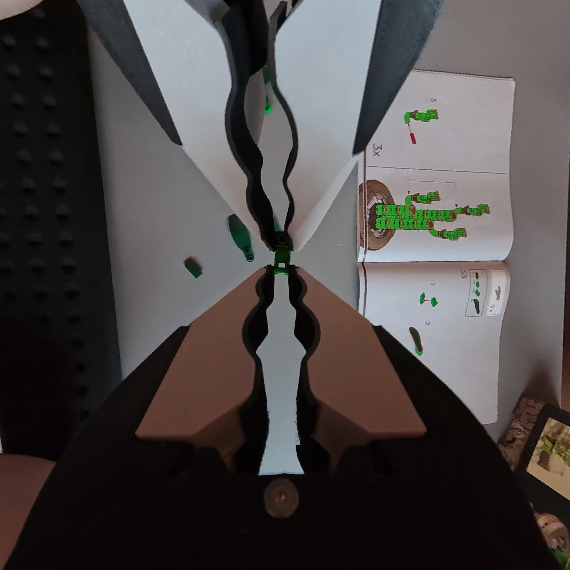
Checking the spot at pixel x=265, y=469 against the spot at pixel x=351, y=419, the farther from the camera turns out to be the spot at pixel x=265, y=469.
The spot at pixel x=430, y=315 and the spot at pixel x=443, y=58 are 26.9 centimetres apart.
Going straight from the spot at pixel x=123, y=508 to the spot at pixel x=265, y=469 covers 30.4 centimetres.
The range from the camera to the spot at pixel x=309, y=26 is 7.3 centimetres.
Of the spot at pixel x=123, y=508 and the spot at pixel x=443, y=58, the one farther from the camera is the spot at pixel x=443, y=58.
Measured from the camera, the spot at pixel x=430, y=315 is 32.2 centimetres away.
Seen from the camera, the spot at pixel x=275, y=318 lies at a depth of 29.9 centimetres.
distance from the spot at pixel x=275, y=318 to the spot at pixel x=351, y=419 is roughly 23.5 centimetres
